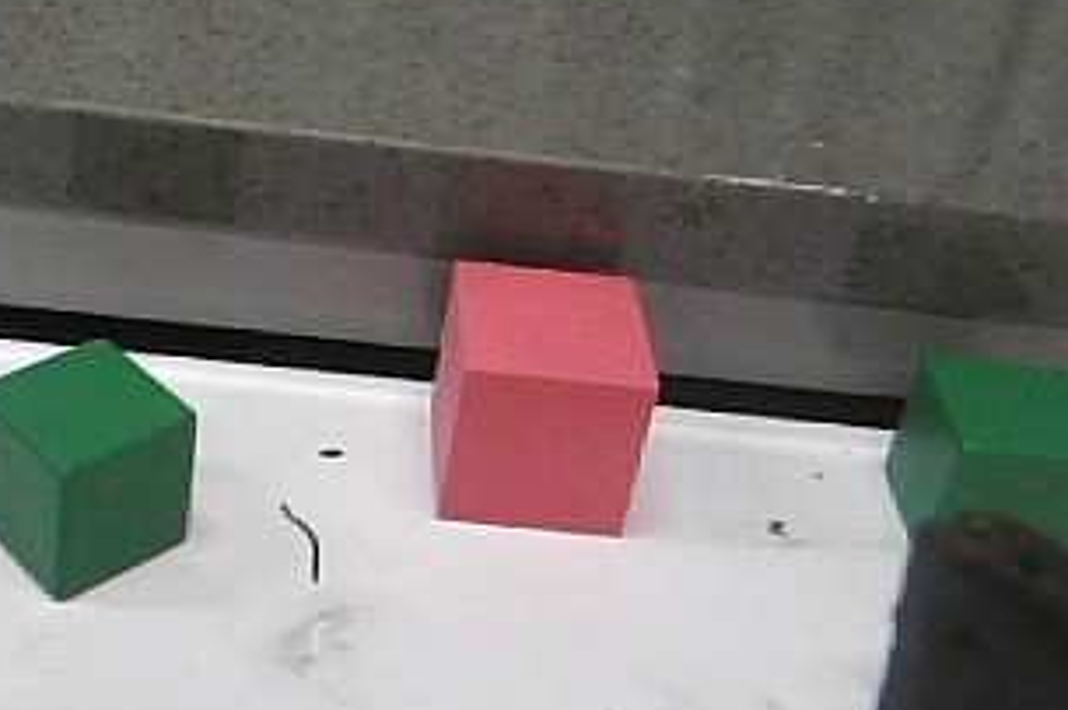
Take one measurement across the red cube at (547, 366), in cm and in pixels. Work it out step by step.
Real span ~ 8.2 cm
Opposite edges: (531, 527), (558, 269)
Span in the image = sqrt((558 - 531)**2 + (527 - 269)**2) = 259 px
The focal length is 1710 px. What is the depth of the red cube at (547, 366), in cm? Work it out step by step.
Distance from the camera = focal length * real span / span in the image = 1710 * 8.2 / 259 = 54.1 cm
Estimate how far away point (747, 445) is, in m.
0.588
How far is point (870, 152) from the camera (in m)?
0.577
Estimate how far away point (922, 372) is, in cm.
55.8
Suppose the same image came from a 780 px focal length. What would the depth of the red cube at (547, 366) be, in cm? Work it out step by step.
Distance from the camera = focal length * real span / span in the image = 780 * 8.2 / 259 = 24.7 cm
